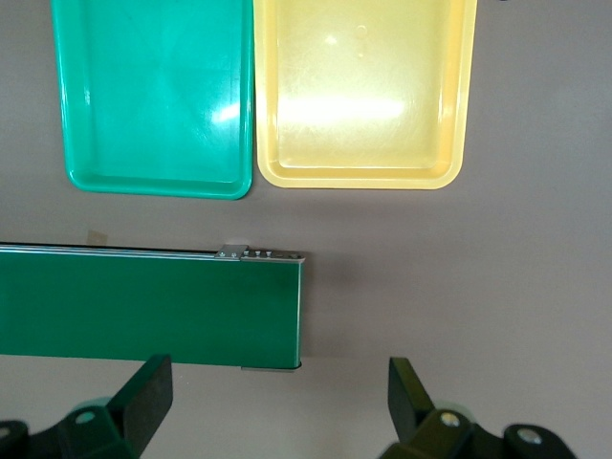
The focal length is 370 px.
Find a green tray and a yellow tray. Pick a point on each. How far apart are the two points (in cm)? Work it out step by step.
Green tray: pixel (156, 72), depth ≈ 48.6 cm
Yellow tray: pixel (361, 80), depth ≈ 48.0 cm
Difference in the image plane ≈ 27.1 cm
Depth difference = 48.6 − 48.0 = 0.6 cm
Straight-line distance = √(difference in the image plane² + depth difference²) = √(27.1² + 0.6²) = 27.1 cm
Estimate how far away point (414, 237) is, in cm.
52.2
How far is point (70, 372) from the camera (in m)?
0.587
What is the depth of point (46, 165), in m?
0.518
